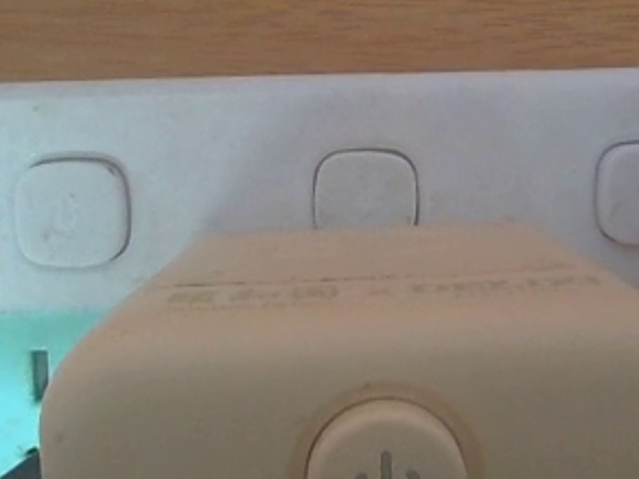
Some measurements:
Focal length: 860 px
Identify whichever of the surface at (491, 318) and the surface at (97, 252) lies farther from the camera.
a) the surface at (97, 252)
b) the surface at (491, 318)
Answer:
a)
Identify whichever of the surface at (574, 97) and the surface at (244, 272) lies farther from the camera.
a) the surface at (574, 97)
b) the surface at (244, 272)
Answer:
a)
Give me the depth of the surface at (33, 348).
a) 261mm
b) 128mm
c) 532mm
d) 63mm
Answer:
b)
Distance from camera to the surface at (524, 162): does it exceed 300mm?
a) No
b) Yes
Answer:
a)
